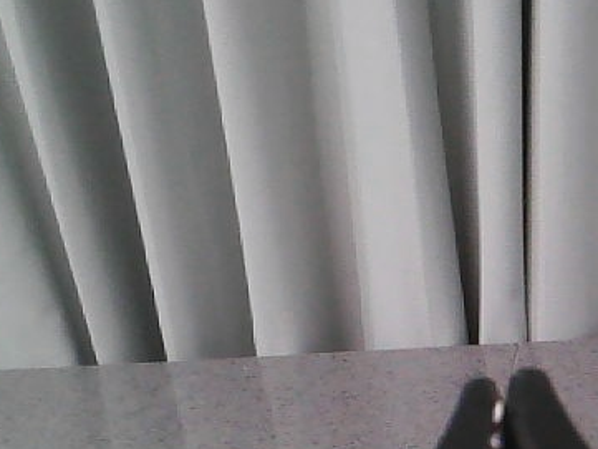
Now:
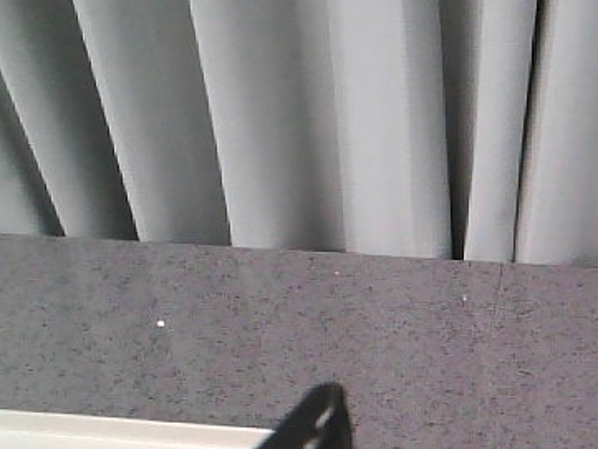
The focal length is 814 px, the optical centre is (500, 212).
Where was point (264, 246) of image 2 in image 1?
[287, 352]
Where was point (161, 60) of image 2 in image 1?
[196, 184]
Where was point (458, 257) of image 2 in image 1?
[474, 343]
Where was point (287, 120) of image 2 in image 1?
[308, 226]
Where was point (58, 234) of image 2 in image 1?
[89, 365]
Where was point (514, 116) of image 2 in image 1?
[512, 190]
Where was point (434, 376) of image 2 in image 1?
hidden
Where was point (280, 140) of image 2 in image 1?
[302, 245]
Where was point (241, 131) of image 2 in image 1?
[266, 237]
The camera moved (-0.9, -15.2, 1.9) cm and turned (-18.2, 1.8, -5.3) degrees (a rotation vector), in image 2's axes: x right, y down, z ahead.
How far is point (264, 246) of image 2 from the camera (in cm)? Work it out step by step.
Same point in image 1: (287, 352)
Lens distortion: small
Corrected for the turn = (287, 352) rotated by (18.2, -1.8, 5.3) degrees = (259, 70)
Parallax in y = 70 − 246 = -176 px
Pixels from centre = 70 − 212 = -142 px
Depth = (focal length × move down − pixels from centre × move ahead) ÷ parallax = (814 × (-15.2) − (-142) × 1.9) ÷ (-176) = (-12372.8 − (-269.8)) ÷ (-176) = -12103 ÷ (-176) = 68.8 cm
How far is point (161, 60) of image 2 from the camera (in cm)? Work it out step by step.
Same point in image 1: (196, 184)
Lens distortion: small
Corrected for the turn = (196, 184) rotated by (18.2, -1.8, 5.3) degrees = (160, -122)
Parallax in y = -122 − 60 = -182 px
Pixels from centre = -122 − 212 = -334 px
Depth = (focal length × move down − pixels from centre × move ahead) ÷ parallax = (814 × (-15.2) − (-334) × 1.9) ÷ (-182) = (-12372.8 − (-634.6)) ÷ (-182) = -11738.2 ÷ (-182) = 64.5 cm
